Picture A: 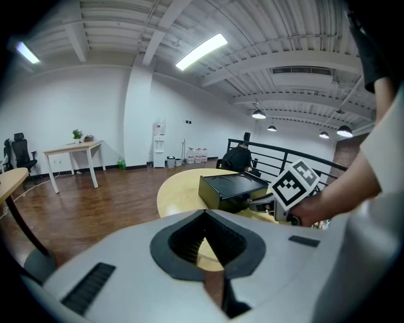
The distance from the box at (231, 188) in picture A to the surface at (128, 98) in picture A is 2.67 meters.
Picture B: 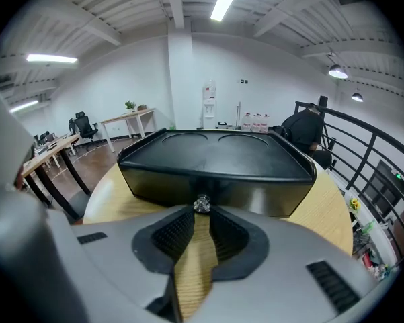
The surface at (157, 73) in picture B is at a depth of 1.84 meters.
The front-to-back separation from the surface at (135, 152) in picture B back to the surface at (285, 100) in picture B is 2.15 meters.
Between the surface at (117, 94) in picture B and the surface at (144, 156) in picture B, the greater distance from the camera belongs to the surface at (117, 94) in picture B.
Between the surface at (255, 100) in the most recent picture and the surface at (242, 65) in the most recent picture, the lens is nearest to the surface at (242, 65) in the most recent picture.
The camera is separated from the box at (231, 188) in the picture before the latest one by 0.30 meters.
